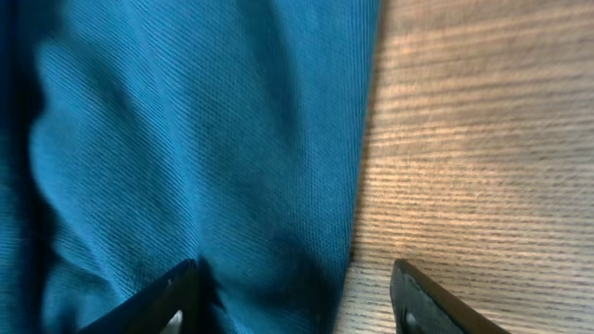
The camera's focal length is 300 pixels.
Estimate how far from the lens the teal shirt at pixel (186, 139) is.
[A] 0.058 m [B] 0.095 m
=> [B] 0.095 m
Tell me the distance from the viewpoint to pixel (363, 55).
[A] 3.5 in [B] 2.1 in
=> [A] 3.5 in
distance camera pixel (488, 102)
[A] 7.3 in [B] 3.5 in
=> [B] 3.5 in
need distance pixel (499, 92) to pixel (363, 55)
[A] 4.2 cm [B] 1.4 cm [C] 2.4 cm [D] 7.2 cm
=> [A] 4.2 cm
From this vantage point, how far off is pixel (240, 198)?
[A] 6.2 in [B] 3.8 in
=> [B] 3.8 in
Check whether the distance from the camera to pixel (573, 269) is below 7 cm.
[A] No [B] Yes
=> [A] No
